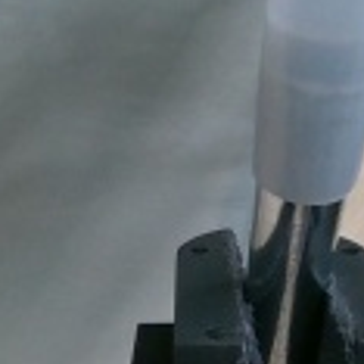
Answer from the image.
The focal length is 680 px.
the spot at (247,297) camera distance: 3.5 inches.
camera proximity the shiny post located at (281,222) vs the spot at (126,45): The shiny post located at (281,222).
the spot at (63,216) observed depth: 12.5 inches.
